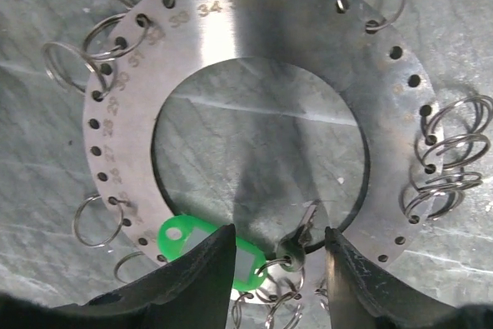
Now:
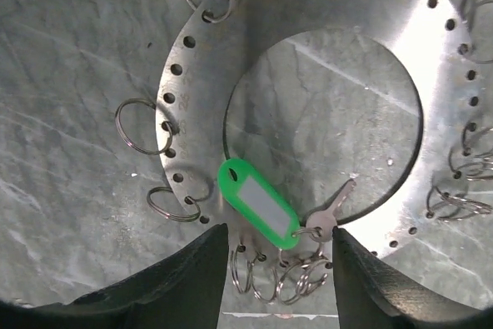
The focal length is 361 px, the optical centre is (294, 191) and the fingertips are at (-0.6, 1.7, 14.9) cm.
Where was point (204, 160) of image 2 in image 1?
[157, 222]
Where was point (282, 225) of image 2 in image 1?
[246, 265]
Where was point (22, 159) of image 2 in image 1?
[28, 258]
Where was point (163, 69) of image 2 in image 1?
[86, 154]
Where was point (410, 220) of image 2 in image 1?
[391, 230]
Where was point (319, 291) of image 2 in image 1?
[322, 320]
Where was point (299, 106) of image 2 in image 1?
[219, 153]
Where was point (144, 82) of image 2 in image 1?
[81, 174]
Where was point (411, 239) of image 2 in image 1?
[403, 251]
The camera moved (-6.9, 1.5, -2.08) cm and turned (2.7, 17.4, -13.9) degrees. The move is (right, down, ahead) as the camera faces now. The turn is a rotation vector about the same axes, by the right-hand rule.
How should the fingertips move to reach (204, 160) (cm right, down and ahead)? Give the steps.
In image 1: (157, 222)
Lens distortion: small
Corrected for the turn = (157, 222) rotated by (-2.7, -17.4, 13.9) degrees = (4, 191)
Parallax in x = 4 − 204 = -200 px
Pixels from centre = 4 − 294 = -290 px
Depth = (focal length × move right − pixels from centre × move ahead) ÷ parallax = (361 × (-6.9) − (-290) × (-2.08)) ÷ (-200) = (-2490.9 − 603.2) ÷ (-200) = -3094.1 ÷ (-200) = 15.5 cm
Right of the camera = (x − centre x) × depth ÷ focal length = (204 − 294) × 15.5 ÷ 361 = -3.9 cm
Down from the camera = (y − centre y) × depth ÷ focal length = (160 − 191) × 15.5 ÷ 361 = -1.3 cm
Offset = (right, down, depth) − fingertips = (-3.9, -1.3, 15.5) − (-0.6, 1.7, 14.9) = (-3.3, -3.0, 0.6) cm
Is that point where the fingertips would close? no
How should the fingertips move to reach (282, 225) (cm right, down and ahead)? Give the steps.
In image 1: (246, 265)
Lens distortion: small
Corrected for the turn = (246, 265) rotated by (-2.7, -17.4, 13.9) degrees = (104, 262)
Parallax in x = 104 − 282 = -178 px
Pixels from centre = 104 − 294 = -190 px
Depth = (focal length × move right − pixels from centre × move ahead) ÷ parallax = (361 × (-6.9) − (-190) × (-2.08)) ÷ (-178) = (-2490.9 − 395.2) ÷ (-178) = -2886.1 ÷ (-178) = 16.2 cm
Right of the camera = (x − centre x) × depth ÷ focal length = (282 − 294) × 16.2 ÷ 361 = -0.5 cm
Down from the camera = (y − centre y) × depth ÷ focal length = (225 − 191) × 16.2 ÷ 361 = 1.5 cm
Offset = (right, down, depth) − fingertips = (-0.5, 1.5, 16.2) − (-0.6, 1.7, 14.9) = (0.1, -0.2, 1.3) cm
Is that point where the fingertips would close? maybe
